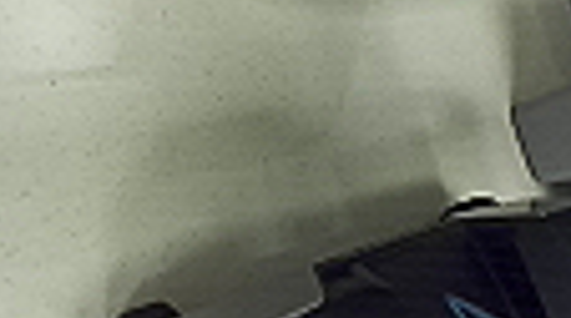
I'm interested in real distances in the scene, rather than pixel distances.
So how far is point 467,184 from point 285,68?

Close to 18.2 inches.

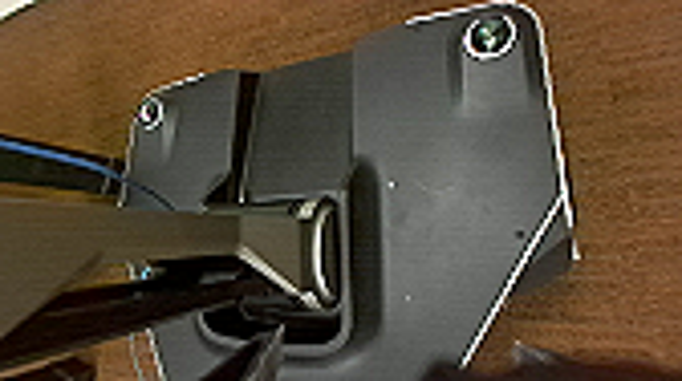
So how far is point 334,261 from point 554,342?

Close to 16.9 inches.

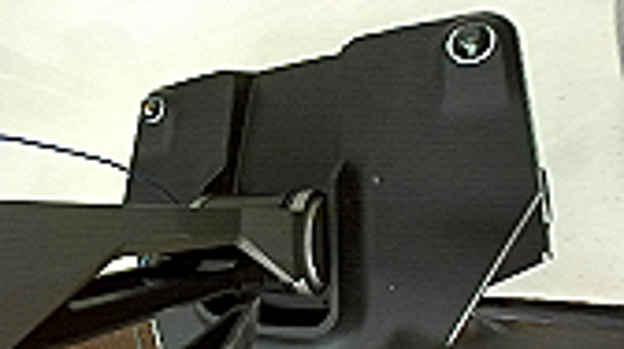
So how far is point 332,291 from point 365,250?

Close to 2.5 inches.

